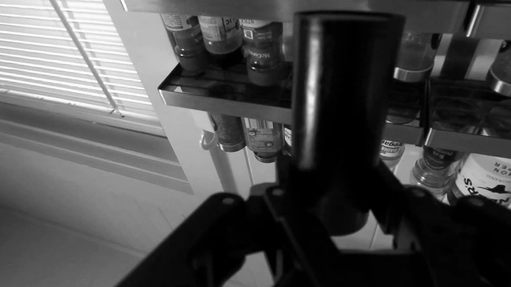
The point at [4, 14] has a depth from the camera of 68.6 cm.
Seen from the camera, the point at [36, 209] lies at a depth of 144.5 cm.
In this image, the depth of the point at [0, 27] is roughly 72.3 cm.
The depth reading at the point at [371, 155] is 13.5 cm.
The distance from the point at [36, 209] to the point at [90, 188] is 65.5 cm.
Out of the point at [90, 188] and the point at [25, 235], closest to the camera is the point at [90, 188].
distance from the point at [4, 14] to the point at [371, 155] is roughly 82.5 cm
